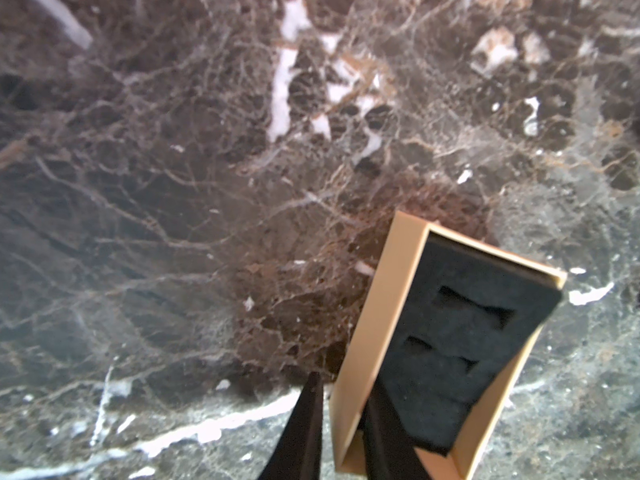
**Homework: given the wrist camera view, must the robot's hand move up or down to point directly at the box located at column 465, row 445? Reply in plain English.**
The answer is down.

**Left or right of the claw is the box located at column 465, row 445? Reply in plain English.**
Right, judging by the image.

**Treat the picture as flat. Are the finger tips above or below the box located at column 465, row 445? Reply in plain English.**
In the picture, the finger tips are above the box located at column 465, row 445.

